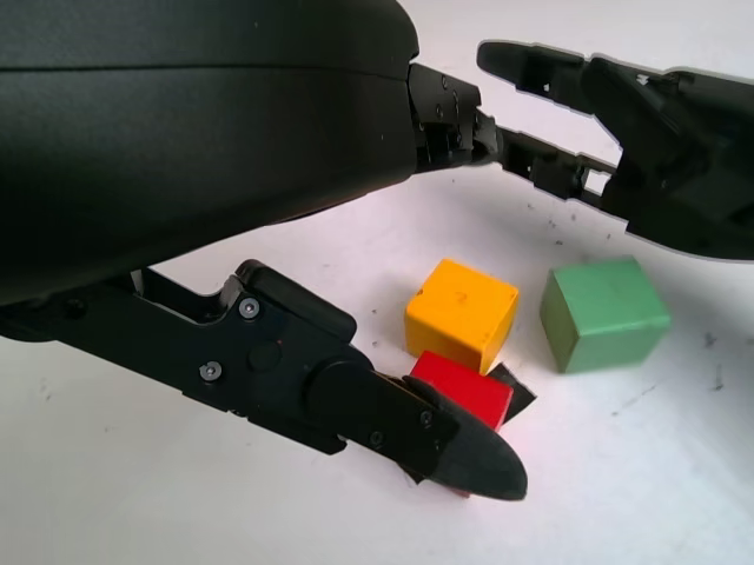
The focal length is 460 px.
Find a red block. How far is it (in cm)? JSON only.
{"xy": [485, 397], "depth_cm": 22.2}
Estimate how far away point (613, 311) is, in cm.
22.5
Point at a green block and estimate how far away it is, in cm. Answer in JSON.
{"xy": [606, 318], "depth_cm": 22.3}
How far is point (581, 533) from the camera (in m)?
0.228
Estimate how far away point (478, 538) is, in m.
0.233
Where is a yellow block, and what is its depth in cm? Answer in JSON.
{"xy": [460, 317], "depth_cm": 22.8}
